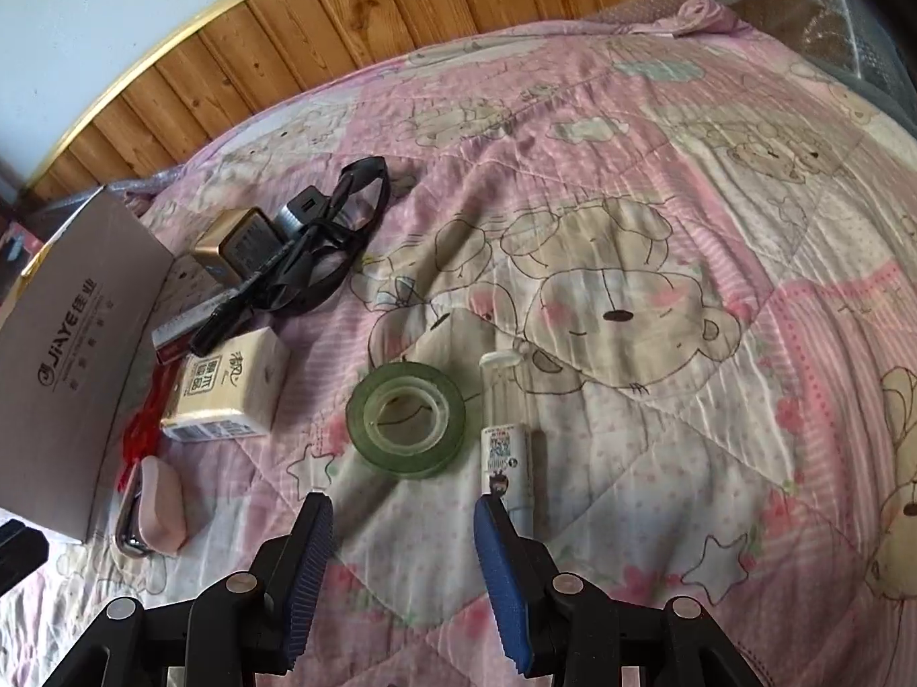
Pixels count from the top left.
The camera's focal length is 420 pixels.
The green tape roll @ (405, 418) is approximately 5.1 cm in width.
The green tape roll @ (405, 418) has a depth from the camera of 17.7 cm.
